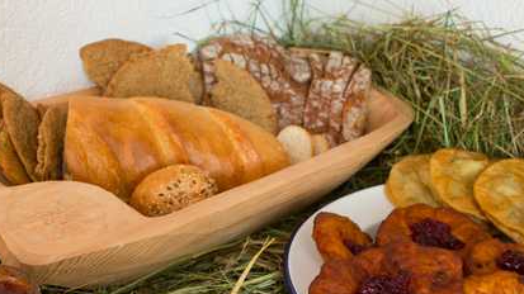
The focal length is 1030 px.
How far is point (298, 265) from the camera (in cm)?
84.9
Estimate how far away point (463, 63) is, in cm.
108.1
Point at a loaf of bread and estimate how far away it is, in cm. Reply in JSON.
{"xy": [164, 142], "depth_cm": 93.4}
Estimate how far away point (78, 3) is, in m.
1.039
